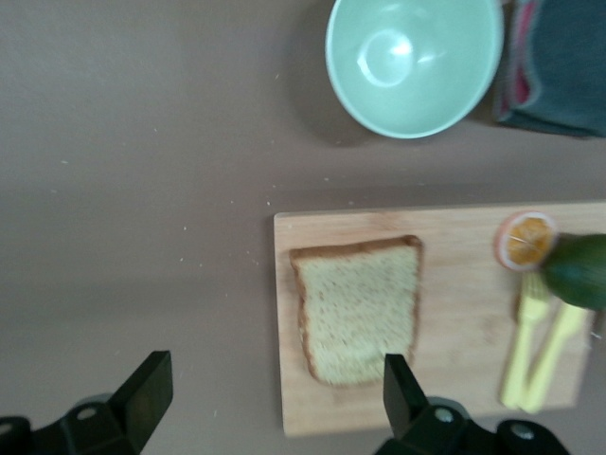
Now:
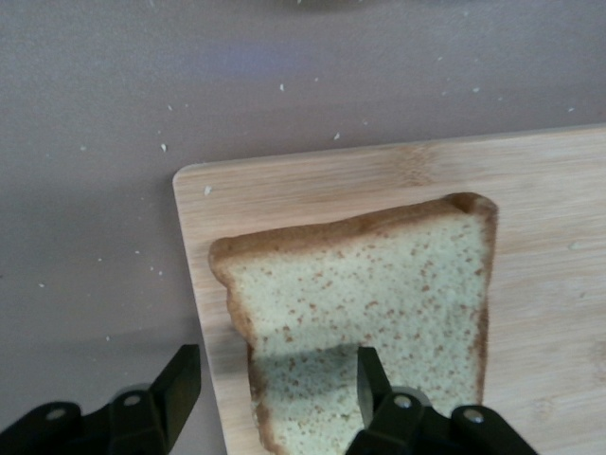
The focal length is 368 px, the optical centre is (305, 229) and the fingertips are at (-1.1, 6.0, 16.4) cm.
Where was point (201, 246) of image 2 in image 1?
[283, 252]
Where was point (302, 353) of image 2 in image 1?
[327, 306]
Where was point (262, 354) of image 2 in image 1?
[308, 305]
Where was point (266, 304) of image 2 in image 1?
[313, 281]
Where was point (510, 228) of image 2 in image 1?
[434, 254]
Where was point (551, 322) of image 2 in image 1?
[458, 305]
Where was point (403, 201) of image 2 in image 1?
[380, 237]
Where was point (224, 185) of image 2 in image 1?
[297, 224]
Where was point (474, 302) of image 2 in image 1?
[412, 289]
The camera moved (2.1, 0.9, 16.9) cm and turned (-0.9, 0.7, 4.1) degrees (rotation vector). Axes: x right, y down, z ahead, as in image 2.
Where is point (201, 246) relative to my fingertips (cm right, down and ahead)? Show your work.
Match in image 1: (283, 252)
Lens distortion: small
Without the rotation = (283, 252) rotated by (0.9, -0.7, -4.1) degrees = (280, 248)
Parallax in x = 280 - 201 = 79 px
Pixels from centre = 280 - 305 = -25 px
Depth = (focal length · move right - pixels from centre · move ahead) / parallax = (368 · 2.1 - (-25) · 16.9) / 79 = (772.8 - (-422.5)) / 79 = 1195.3 / 79 = 15.1 cm
Right of the camera = (x - centre x) · depth / focal length = (201 - 305) · 15.1 / 368 = -4.3 cm
Down from the camera = (y - centre y) · depth / focal length = (246 - 229) · 15.1 / 368 = 0.7 cm
From the fingertips = (right, down, depth) - fingertips = (-4.3, 0.7, 15.1) - (-1.1, 6.0, 16.4) = (-3.2, -5.3, -1.3) cm
If I closed now, would that point be between the fingertips? no
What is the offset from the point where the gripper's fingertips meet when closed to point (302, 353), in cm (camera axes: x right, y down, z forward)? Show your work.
Match in image 1: (327, 306)
Lens distortion: small
Without the rotation = (327, 306) rotated by (0.9, -0.7, -4.1) degrees = (328, 298)
Parallax in y = 298 - 353 = -55 px
Pixels from centre = 298 - 229 = 69 px
Depth = (focal length · move down - pixels from centre · move ahead) / parallax = (368 · 0.9 - 69 · 16.9) / (-55) = (331.2 - 1166.1) / (-55) = -834.9 / (-55) = 15.2 cm
Right of the camera = (x - centre x) · depth / focal length = (302 - 305) · 15.2 / 368 = -0.1 cm
Down from the camera = (y - centre y) · depth / focal length = (353 - 229) · 15.2 / 368 = 5.1 cm
From the fingertips = (right, down, depth) - fingertips = (-0.1, 5.1, 15.2) - (-1.1, 6.0, 16.4) = (1.0, -0.9, -1.2) cm
If I closed now, would that point be between the fingertips? yes
